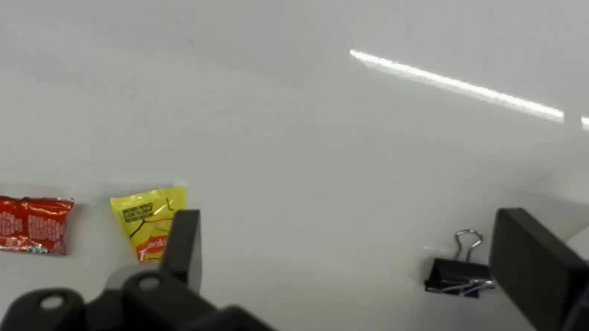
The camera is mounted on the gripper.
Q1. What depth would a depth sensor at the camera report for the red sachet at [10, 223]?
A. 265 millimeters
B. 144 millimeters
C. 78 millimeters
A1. A. 265 millimeters

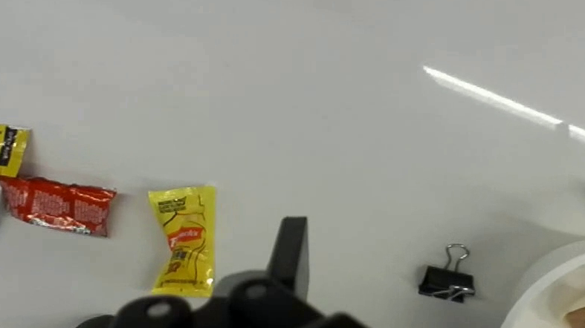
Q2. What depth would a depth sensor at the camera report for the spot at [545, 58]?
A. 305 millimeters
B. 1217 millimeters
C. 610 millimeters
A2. A. 305 millimeters

